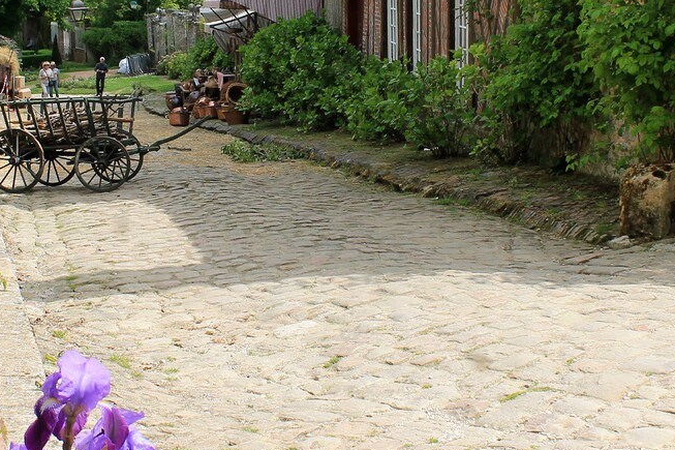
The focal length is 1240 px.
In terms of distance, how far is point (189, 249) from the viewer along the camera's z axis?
10066 millimetres

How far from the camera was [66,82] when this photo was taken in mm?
39956

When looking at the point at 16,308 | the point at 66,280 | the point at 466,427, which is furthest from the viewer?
the point at 66,280

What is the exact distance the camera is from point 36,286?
8933 mm

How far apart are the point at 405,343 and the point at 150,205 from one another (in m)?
6.24

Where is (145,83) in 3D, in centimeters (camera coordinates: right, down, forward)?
(-559, -412, 3552)

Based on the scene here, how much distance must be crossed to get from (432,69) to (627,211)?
568 cm

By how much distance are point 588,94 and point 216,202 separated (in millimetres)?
3870

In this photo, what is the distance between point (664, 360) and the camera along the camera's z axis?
624 cm

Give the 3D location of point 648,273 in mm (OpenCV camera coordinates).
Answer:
(1984, 304, 8144)

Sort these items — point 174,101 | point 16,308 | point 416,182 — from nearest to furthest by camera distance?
point 16,308 → point 416,182 → point 174,101

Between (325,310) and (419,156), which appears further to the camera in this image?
(419,156)

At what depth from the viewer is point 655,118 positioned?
9011 millimetres

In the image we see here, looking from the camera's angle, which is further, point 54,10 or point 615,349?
point 54,10

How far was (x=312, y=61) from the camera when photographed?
1969 cm

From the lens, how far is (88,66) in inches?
1969

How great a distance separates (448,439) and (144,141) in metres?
15.4

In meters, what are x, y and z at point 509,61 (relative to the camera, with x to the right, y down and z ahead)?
(1.69, -1.62, 12.33)

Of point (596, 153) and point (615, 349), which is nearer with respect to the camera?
point (615, 349)

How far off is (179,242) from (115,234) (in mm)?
870

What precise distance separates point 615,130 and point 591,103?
0.53 metres

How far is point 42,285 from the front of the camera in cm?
897

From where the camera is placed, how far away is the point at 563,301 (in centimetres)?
755
